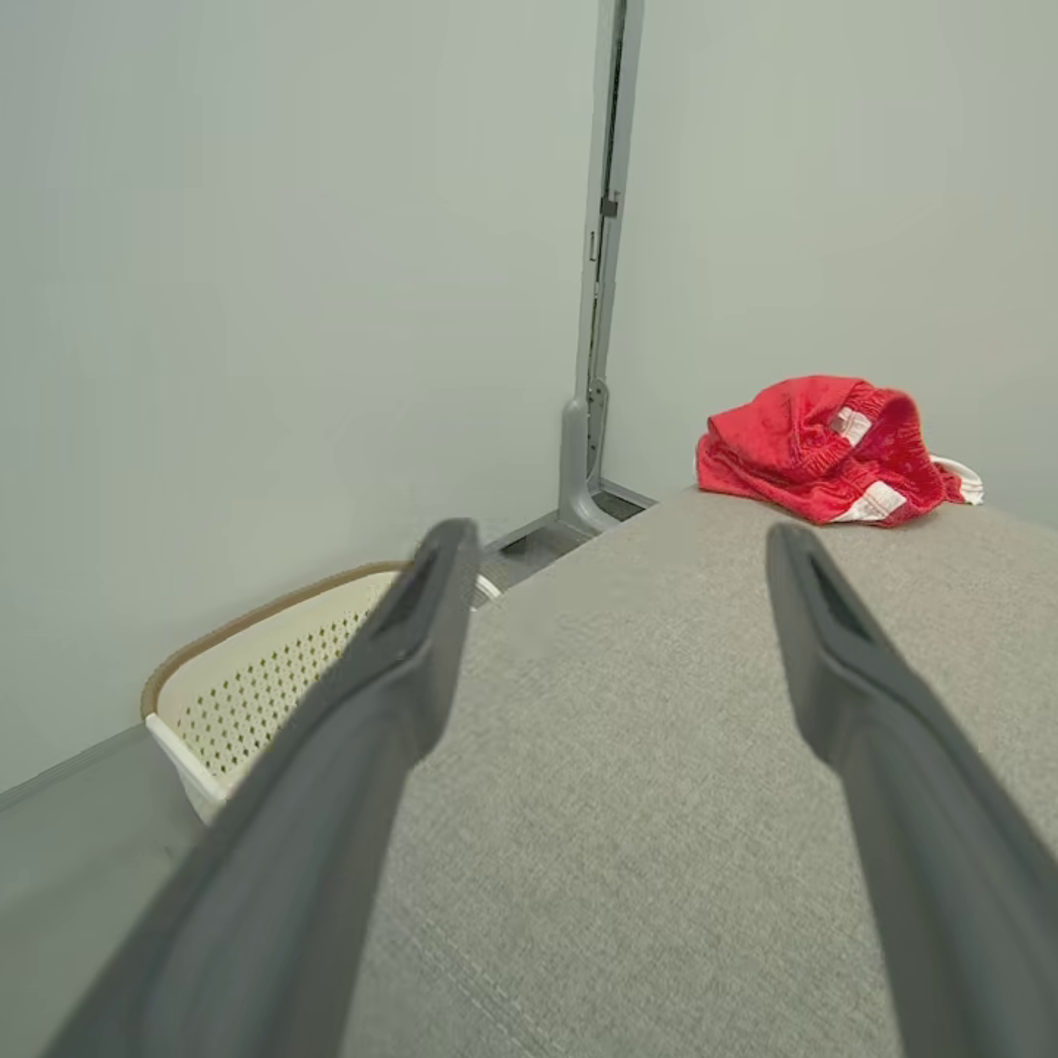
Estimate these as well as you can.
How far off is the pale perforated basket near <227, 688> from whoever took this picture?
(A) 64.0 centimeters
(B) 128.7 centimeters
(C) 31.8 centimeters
A
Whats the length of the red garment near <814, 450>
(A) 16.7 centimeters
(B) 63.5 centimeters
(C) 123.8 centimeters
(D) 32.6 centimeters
A
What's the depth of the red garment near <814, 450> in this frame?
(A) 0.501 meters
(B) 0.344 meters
A
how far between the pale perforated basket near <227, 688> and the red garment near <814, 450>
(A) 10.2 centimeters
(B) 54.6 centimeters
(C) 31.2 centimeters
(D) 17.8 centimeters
B
